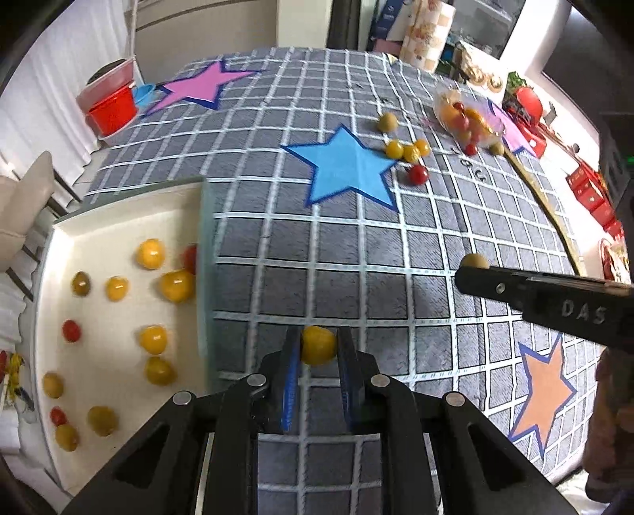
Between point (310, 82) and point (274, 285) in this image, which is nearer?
point (274, 285)

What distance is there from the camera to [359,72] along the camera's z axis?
33.5 cm

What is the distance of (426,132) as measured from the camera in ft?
0.89

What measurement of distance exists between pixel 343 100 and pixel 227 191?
217mm

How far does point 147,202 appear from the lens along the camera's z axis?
0.17m

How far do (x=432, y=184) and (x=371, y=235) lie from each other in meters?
0.11

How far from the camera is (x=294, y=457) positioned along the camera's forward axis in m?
0.13

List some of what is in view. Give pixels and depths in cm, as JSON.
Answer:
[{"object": "white rectangular tray", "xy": [204, 277], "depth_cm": 14.8}, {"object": "small round yellow tomato", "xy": [317, 346], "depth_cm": 10.8}]

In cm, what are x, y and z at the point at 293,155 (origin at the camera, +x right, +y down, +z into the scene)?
(-2.7, -11.6, 22.8)

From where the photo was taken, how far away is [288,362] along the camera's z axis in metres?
0.08

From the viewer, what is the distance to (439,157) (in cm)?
25.2

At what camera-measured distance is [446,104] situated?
24.7 centimetres

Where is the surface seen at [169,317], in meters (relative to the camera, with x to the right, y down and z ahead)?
(-0.112, 0.036, 0.156)

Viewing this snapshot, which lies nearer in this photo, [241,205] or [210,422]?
[210,422]

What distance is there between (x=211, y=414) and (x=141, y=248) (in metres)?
0.15

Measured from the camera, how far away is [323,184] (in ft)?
0.71

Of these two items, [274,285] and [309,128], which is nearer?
[274,285]

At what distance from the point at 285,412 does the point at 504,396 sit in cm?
21.2
